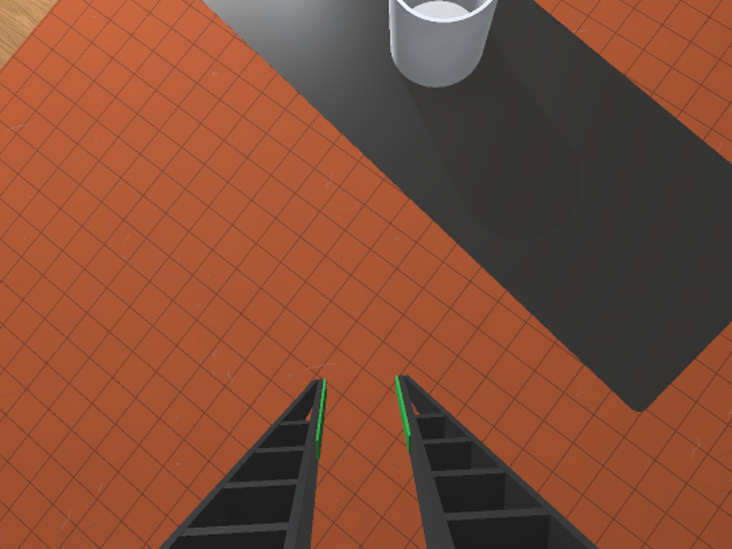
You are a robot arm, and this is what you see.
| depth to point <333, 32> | 45.3 centimeters |
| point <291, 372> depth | 41.6 centimeters |
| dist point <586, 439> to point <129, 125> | 52.4 centimeters |
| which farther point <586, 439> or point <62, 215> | point <62, 215> |
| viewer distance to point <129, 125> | 45.9 centimeters |
